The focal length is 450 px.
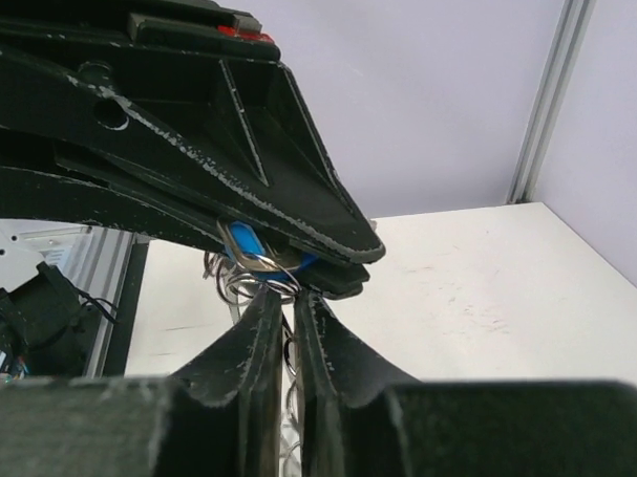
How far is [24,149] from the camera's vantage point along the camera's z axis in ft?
0.412

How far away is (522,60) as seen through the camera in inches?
29.22

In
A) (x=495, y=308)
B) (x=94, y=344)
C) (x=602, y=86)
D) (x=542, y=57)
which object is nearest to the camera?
(x=94, y=344)

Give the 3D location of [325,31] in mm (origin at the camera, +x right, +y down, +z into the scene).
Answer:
(10, -302, 662)

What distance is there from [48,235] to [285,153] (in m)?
0.741

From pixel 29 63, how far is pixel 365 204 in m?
0.763

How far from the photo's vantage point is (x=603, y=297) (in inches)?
25.57

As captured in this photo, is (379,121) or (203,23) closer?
(203,23)

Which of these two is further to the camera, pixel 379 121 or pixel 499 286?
pixel 379 121

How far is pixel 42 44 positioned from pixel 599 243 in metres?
0.798

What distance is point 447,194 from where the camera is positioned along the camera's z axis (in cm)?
87.1

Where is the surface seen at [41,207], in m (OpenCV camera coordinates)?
(-0.085, -0.010, 0.133)

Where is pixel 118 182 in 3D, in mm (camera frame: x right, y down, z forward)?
(-59, -16, 129)

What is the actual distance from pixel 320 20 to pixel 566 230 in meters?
0.524

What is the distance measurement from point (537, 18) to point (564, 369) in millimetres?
518

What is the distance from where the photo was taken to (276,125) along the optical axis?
0.159 metres

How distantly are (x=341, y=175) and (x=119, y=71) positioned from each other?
27.11 inches

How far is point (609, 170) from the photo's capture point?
0.692 m

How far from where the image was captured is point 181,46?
138 millimetres

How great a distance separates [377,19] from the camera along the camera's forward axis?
0.665 m

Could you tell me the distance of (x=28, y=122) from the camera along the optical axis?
0.375ft

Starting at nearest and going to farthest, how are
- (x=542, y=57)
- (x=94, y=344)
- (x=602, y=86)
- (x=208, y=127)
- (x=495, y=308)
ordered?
(x=208, y=127)
(x=94, y=344)
(x=495, y=308)
(x=602, y=86)
(x=542, y=57)

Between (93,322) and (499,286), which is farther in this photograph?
(499,286)
